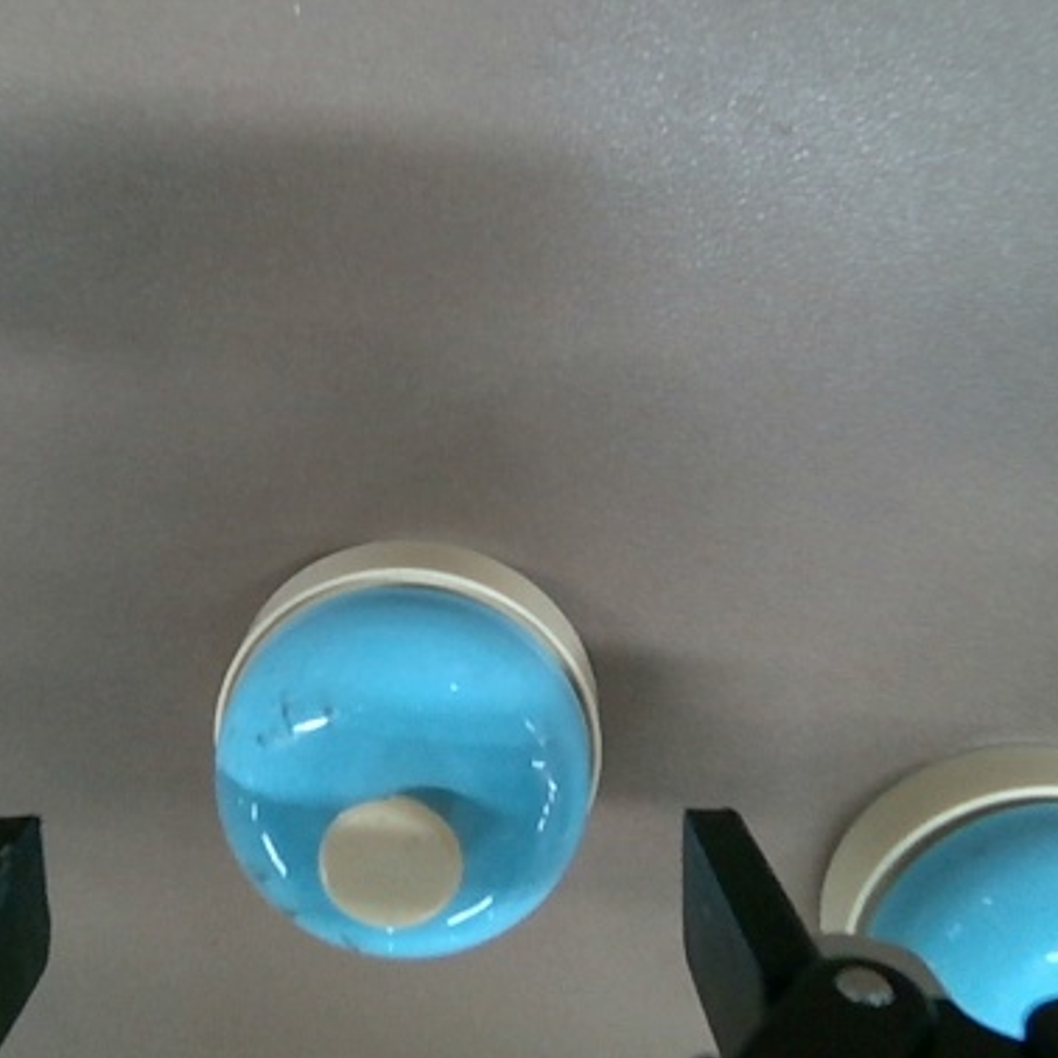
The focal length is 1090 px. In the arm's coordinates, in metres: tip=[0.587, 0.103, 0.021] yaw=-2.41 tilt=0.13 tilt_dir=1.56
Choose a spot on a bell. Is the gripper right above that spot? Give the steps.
Bell: pixel (404, 785)
Spot straight below the gripper: (363, 832)
Error right in the picture ~ 0.008 m
Error up in the picture ~ 0.015 m
Picture right, in the arm's axes = (cos(yaw), sin(yaw)) = (cos(-2.41), sin(-2.41)) = (-0.744, -0.668)
Picture up, in the arm's axes = (-sin(yaw), cos(yaw)) = (0.668, -0.744)
Move = error right * picture right + error up * picture up = 0.008 * (-0.744, -0.668) + 0.015 * (0.668, -0.744) = (0.004, -0.017) m
Goal = tip + move = (0.587, 0.103) + (0.004, -0.017) = (0.591, 0.086) m
Length of the move = sqrt(0.004**2 + (-0.017)**2) = 0.017 m
Lined up (within 0.02 m)? 0.017 < 0.02, so yes
